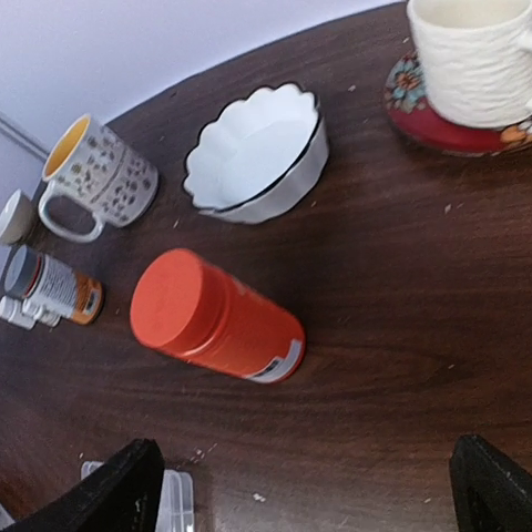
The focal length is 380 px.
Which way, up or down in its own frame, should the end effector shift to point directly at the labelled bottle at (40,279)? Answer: down
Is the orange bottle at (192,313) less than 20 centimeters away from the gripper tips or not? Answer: yes
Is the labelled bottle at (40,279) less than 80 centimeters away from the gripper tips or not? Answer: yes
